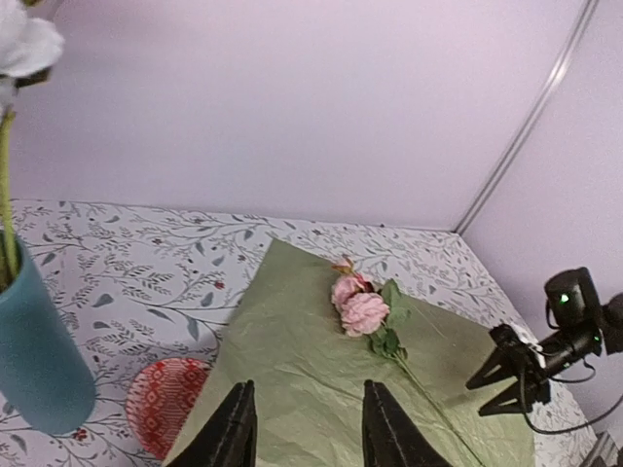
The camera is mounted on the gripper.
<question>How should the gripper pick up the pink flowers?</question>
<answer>Grip them lightly by the stem so the petals are not crushed.</answer>
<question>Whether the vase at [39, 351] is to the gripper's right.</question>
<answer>No.</answer>
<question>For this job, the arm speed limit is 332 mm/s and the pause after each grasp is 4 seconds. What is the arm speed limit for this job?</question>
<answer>332 mm/s</answer>
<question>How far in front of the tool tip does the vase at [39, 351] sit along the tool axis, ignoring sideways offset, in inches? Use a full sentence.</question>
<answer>The forward offset of the vase at [39, 351] from the gripper's fingertips along the approach axis is 2.1 inches.</answer>
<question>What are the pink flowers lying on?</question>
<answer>The pink flowers are lying on a plain green cloth.</answer>
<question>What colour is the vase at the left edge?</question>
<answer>Teal blue</answer>
